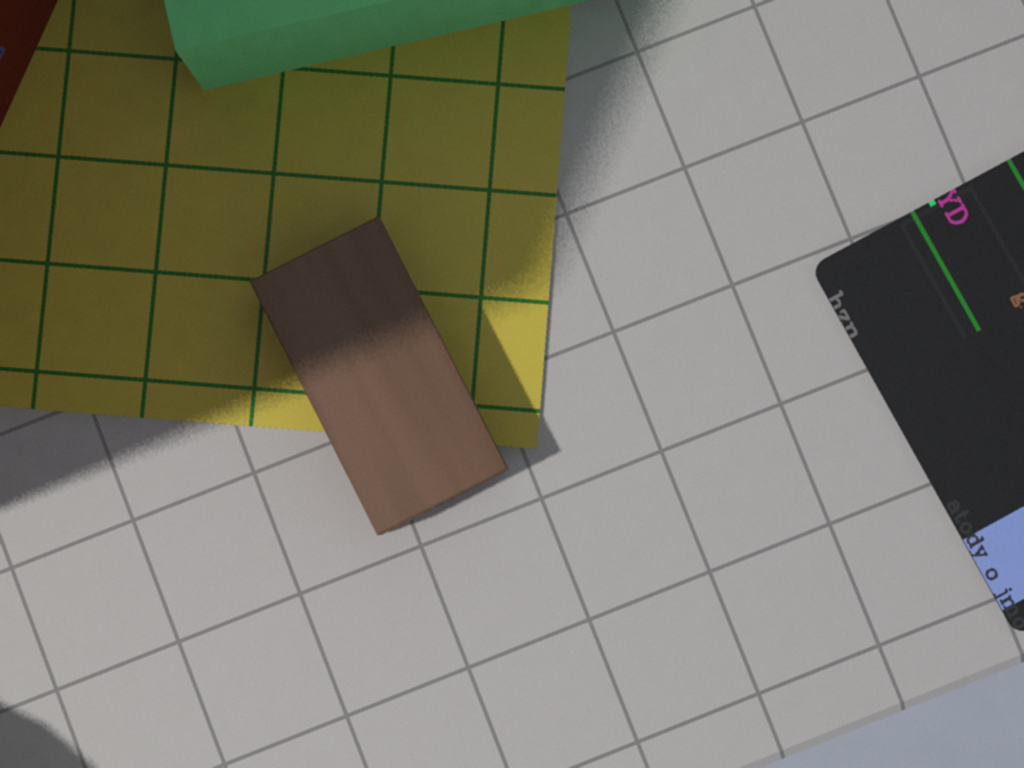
> how far is it the surface at (732, 639) to the block seen at (379, 376)
Answer in centimetres. A rough figure will do.
My estimate is 9 centimetres.
> Is the block seen at (379, 376) less than 40 centimetres from the camera?
yes
> What distance is there between the surface at (978, 286) and the surface at (460, 763)? Answer in centimetres. A rough figure will do.
Somewhere around 14 centimetres.
> Is the surface at (1011, 680) less than 220 centimetres from the camera?
yes
